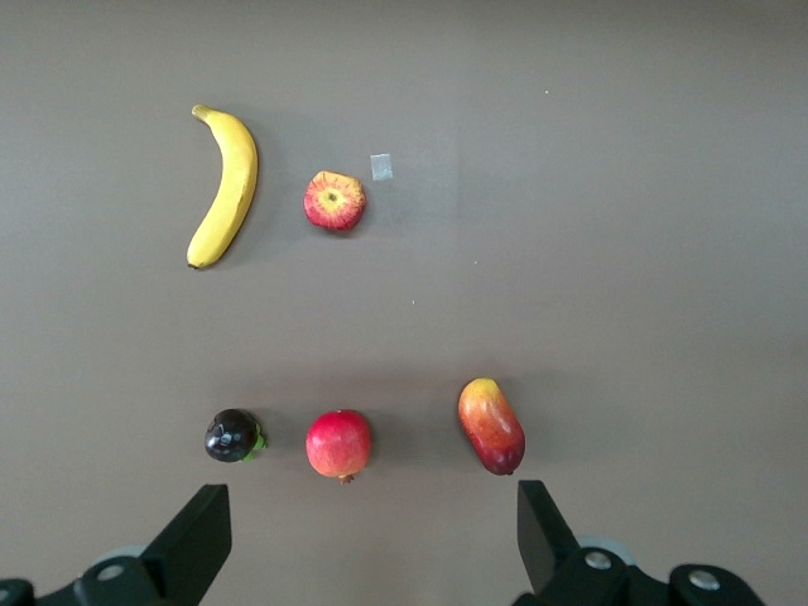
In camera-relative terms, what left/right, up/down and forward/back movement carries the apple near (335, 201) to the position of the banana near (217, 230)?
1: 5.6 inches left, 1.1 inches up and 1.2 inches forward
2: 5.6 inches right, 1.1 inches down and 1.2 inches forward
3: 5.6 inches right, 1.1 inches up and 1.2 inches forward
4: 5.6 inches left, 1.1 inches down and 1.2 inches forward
4
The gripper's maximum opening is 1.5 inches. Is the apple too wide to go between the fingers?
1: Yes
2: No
1
